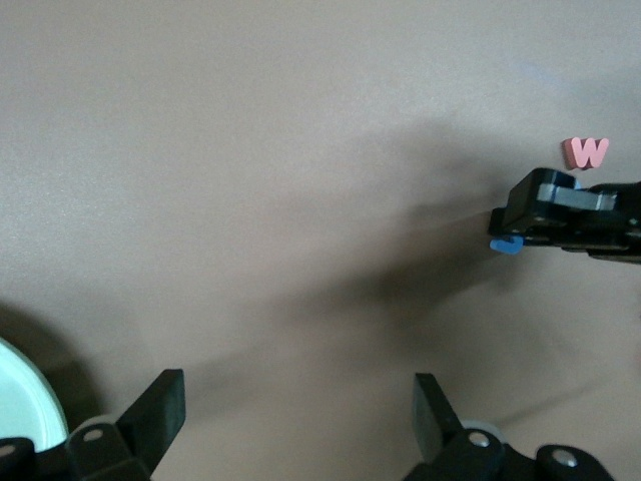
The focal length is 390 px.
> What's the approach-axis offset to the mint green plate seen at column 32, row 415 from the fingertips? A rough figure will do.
It's 8 centimetres.
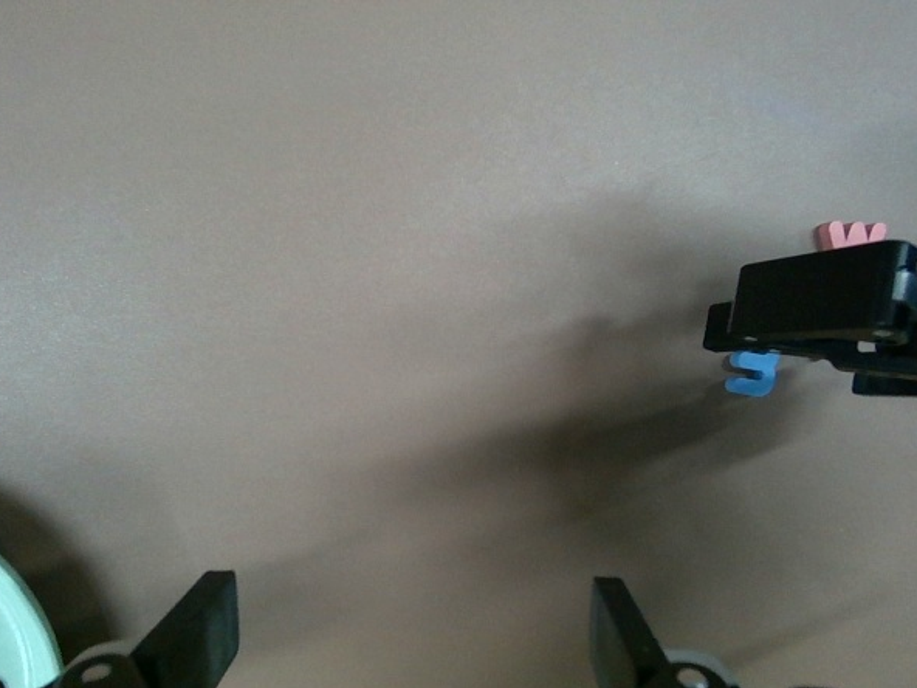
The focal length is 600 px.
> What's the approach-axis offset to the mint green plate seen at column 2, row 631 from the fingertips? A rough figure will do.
It's 9 centimetres.
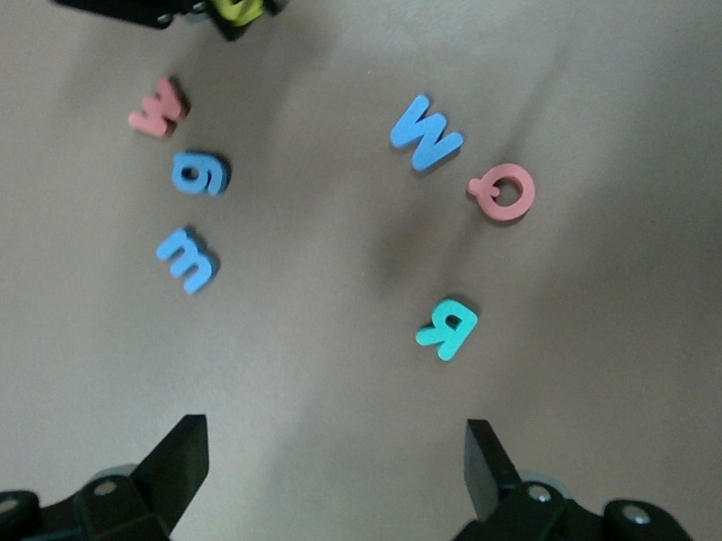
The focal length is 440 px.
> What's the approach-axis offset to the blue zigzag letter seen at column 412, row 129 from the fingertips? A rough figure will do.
It's 11 centimetres.
